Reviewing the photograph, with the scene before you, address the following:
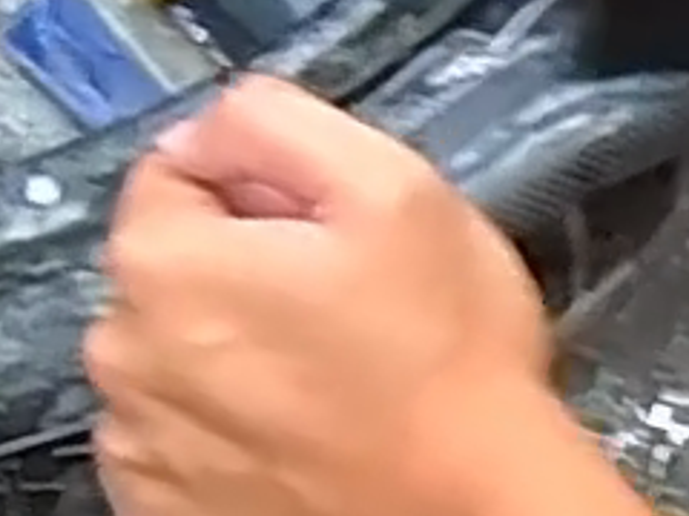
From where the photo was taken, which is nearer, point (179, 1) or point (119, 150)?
point (119, 150)

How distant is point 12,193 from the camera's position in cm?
40.7

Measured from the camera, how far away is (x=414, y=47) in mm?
395

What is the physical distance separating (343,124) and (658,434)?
13.22 inches

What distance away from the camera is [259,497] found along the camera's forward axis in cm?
32.7

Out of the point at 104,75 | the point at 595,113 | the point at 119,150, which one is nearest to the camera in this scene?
the point at 595,113

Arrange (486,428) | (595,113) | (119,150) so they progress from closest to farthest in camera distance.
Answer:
1. (486,428)
2. (595,113)
3. (119,150)

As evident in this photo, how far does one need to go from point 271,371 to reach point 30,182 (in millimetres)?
117

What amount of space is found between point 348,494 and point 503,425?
0.033 metres

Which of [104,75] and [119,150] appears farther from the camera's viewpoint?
[104,75]

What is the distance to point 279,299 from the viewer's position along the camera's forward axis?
1.028 ft

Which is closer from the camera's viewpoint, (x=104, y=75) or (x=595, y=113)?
(x=595, y=113)

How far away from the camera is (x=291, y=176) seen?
31.9 cm

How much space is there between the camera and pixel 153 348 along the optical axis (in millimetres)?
322

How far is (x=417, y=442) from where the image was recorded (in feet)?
1.025

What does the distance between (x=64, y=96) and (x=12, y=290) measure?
271 mm

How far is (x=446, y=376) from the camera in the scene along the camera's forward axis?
314 mm

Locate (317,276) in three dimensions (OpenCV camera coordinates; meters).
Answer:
(-0.005, 0.003, 0.312)

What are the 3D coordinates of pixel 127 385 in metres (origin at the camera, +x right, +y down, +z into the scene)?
(-0.041, 0.024, 0.329)

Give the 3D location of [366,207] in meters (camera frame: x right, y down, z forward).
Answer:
(0.004, -0.009, 0.313)

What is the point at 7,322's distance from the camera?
1.275 feet

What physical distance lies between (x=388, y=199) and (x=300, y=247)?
0.019 meters

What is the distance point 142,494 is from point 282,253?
6.0 centimetres
